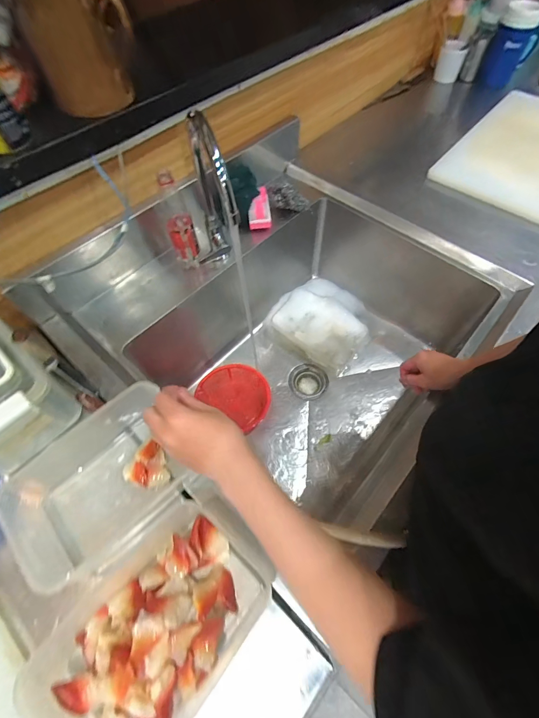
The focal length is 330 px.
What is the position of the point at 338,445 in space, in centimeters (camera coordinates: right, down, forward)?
(18.0, 22.1, 85.4)

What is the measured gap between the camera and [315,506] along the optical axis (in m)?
0.75

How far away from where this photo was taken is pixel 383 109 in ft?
3.76

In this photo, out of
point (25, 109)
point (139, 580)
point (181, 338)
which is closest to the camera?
point (139, 580)

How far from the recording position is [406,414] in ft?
2.87

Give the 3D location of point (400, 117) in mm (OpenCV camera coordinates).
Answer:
(491, -900, 1217)

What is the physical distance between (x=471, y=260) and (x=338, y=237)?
407 mm

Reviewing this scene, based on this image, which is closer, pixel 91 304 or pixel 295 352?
pixel 91 304

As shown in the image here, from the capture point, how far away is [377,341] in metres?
1.00

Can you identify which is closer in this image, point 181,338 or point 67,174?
point 67,174

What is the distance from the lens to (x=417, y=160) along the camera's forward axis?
1354 mm

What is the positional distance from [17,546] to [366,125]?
1426 millimetres

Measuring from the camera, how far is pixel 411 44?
1069mm

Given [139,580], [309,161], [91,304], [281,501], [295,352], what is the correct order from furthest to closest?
[309,161] → [295,352] → [91,304] → [139,580] → [281,501]

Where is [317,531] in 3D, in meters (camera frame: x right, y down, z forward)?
(0.048, 0.165, 0.321)

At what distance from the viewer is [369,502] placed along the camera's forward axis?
51.3cm

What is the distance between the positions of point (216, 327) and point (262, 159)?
456 millimetres

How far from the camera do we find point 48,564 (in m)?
0.45

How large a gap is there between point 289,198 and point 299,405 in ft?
1.76

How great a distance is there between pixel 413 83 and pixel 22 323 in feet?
4.70

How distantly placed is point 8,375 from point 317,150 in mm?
1076

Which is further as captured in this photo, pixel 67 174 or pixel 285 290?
pixel 285 290

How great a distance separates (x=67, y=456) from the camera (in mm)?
555
